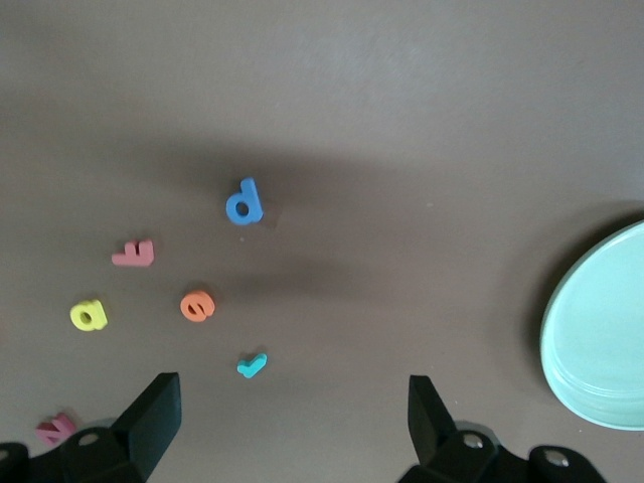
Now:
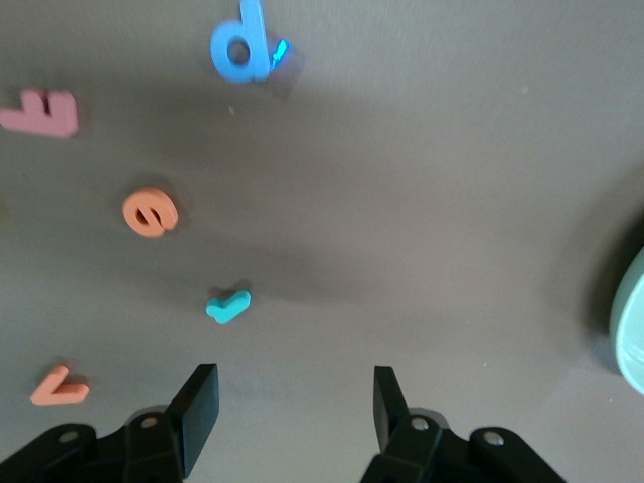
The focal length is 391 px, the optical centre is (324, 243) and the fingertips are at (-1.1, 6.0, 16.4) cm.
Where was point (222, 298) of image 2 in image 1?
[247, 359]
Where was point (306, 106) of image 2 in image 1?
[287, 233]
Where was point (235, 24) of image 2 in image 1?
[238, 194]
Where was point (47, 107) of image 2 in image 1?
[138, 250]
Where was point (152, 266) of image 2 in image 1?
[200, 340]
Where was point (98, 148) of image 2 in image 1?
[165, 270]
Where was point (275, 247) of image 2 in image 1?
[280, 321]
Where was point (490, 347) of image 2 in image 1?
[456, 387]
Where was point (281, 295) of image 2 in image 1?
[288, 355]
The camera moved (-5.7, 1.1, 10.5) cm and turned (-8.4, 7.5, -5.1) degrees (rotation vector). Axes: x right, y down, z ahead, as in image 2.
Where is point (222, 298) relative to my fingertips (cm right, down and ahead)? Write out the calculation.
Same point in image 1: (247, 359)
Lens distortion: small
Corrected for the turn = (247, 359) rotated by (8.4, -7.5, 5.1) degrees = (188, 292)
Disparity in x = 188 - 222 = -34 px
Pixels from centre = 188 - 324 = -136 px
Depth = (focal length × move right - pixels from centre × move ahead) / disparity = (391 × (-5.7) - (-136) × 10.5) / (-34) = (-2228.7 - (-1428)) / (-34) = -800.7 / (-34) = 23.6 cm
Right of the camera = (x - centre x) × depth / focal length = (222 - 324) × 23.6 / 391 = -6.2 cm
Down from the camera = (y - centre y) × depth / focal length = (298 - 243) × 23.6 / 391 = 3.3 cm
Offset = (right, down, depth) - fingertips = (-6.2, 3.3, 23.6) - (-1.1, 6.0, 16.4) = (-5.1, -2.7, 7.2) cm
Would closing now pinch that exact spot? no
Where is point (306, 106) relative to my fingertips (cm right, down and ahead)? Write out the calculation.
Same point in image 1: (287, 233)
Lens distortion: small
Corrected for the turn = (287, 233) rotated by (8.4, -7.5, 5.1) degrees = (237, 168)
Disparity in x = 237 - 306 = -69 px
Pixels from centre = 237 - 324 = -87 px
Depth = (focal length × move right - pixels from centre × move ahead) / disparity = (391 × (-5.7) - (-87) × 10.5) / (-69) = (-2228.7 - (-913.5)) / (-69) = -1315.2 / (-69) = 19.1 cm
Right of the camera = (x - centre x) × depth / focal length = (306 - 324) × 19.1 / 391 = -0.9 cm
Down from the camera = (y - centre y) × depth / focal length = (106 - 243) × 19.1 / 391 = -6.7 cm
Offset = (right, down, depth) - fingertips = (-0.9, -6.7, 19.1) - (-1.1, 6.0, 16.4) = (0.2, -12.7, 2.7) cm
Would closing now pinch that exact spot? no
